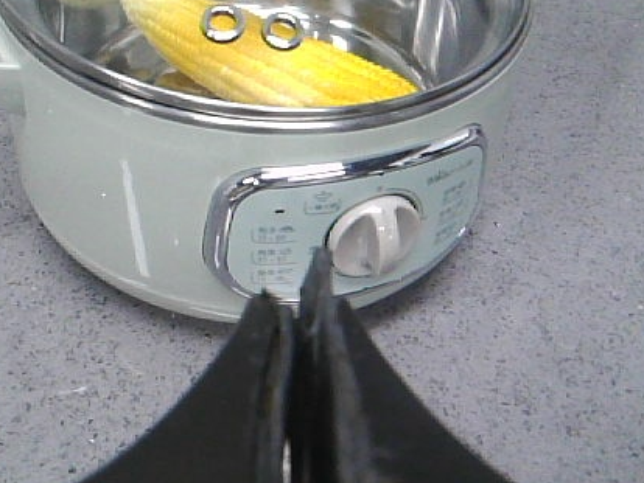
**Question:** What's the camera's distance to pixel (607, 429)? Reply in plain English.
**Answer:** I'd estimate 34.8cm.

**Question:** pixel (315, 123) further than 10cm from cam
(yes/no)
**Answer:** Yes.

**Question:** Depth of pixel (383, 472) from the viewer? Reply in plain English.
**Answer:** Somewhere near 7.2cm.

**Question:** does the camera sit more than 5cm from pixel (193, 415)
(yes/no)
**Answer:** Yes.

